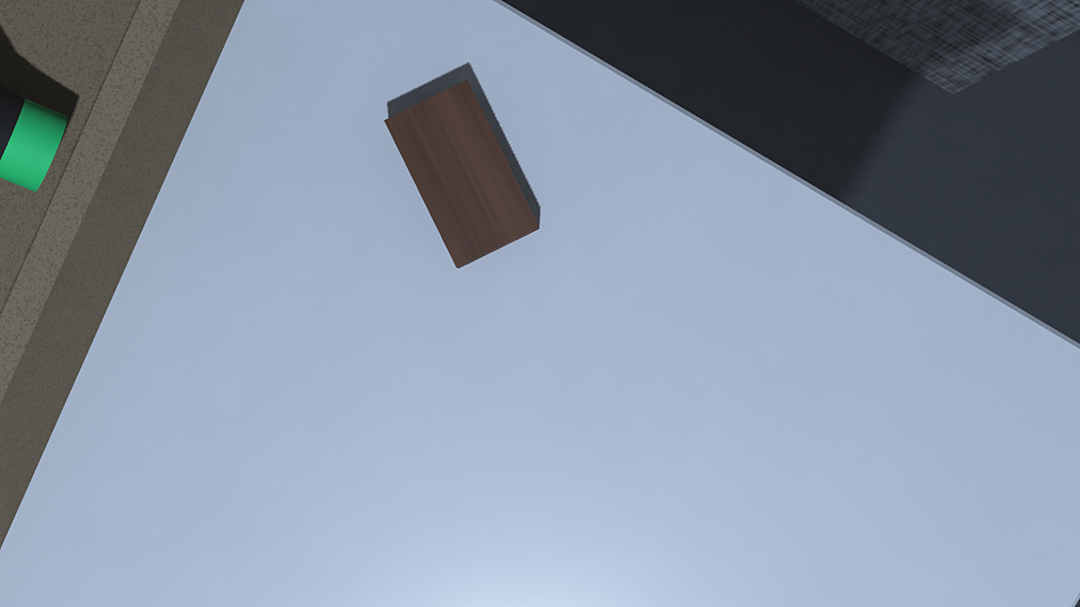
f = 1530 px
distance camera to point (828, 371) ... 58 cm
distance camera to the block at (461, 174) ... 56 cm
distance camera to point (56, 219) ... 50 cm
distance camera to point (22, 416) ... 53 cm
distance camera to point (857, 375) ... 58 cm
distance camera to point (291, 131) ... 58 cm
point (13, 5) distance from lens ... 57 cm
